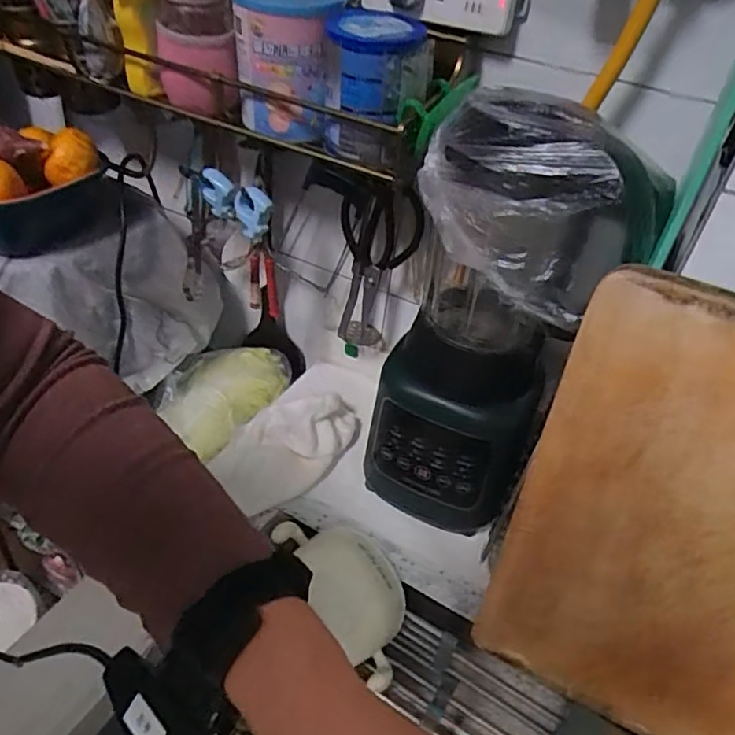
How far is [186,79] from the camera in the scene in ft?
2.086

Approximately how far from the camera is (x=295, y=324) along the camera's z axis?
0.924 metres

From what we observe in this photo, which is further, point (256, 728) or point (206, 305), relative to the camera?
point (206, 305)

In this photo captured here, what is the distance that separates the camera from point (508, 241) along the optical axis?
17.91 inches

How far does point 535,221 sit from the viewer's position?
437 millimetres

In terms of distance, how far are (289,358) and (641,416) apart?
620mm

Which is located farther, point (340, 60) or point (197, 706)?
point (340, 60)

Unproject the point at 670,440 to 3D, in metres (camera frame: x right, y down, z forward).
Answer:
(0.203, 0.049, 0.406)

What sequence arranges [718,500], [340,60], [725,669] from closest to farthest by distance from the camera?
[718,500], [725,669], [340,60]

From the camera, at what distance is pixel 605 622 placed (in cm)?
49.7

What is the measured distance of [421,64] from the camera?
0.545m

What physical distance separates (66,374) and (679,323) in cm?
35.5

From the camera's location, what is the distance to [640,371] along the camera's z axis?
1.302 ft

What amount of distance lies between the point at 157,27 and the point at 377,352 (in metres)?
0.477

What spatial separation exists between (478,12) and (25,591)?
1247mm

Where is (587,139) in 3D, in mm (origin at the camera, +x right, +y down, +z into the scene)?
(158, -163, 434)

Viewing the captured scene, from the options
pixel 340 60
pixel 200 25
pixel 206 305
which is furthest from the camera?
pixel 206 305

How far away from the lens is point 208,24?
60.9cm

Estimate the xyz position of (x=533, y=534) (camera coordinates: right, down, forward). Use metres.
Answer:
(0.138, 0.139, 0.502)

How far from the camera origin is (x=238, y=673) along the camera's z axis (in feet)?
0.796

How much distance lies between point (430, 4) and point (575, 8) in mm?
144

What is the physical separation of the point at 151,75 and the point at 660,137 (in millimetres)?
539

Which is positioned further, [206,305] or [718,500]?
[206,305]
